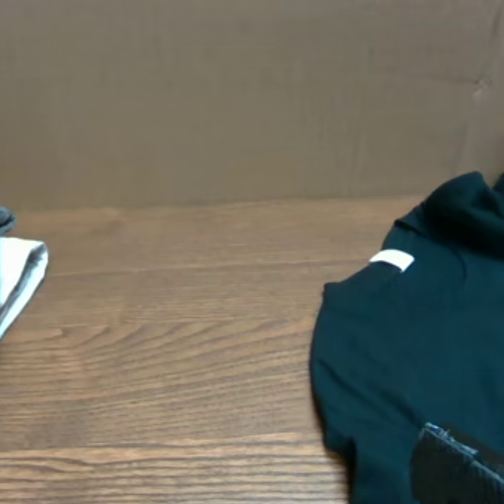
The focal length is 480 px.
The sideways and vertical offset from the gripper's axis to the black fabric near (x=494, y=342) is 23.2 cm to the right and 13.8 cm down.
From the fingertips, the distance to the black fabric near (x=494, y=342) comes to 35.6 cm.
